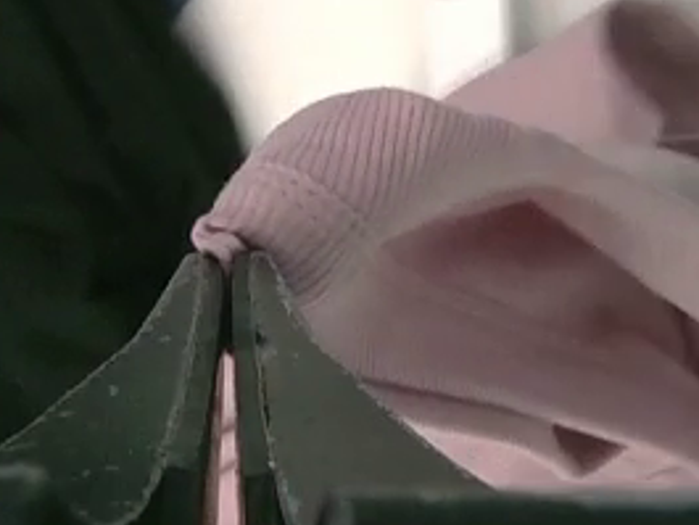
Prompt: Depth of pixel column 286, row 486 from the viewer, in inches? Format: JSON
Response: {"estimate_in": 2.8}

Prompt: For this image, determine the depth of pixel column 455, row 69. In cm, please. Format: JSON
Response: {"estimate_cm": 35.5}

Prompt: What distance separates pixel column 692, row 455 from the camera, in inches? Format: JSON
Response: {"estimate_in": 9.9}

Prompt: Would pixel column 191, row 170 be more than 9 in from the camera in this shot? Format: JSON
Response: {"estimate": true}

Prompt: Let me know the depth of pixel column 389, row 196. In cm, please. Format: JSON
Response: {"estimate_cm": 15.4}

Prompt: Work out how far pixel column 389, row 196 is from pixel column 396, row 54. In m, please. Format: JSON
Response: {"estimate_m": 0.243}

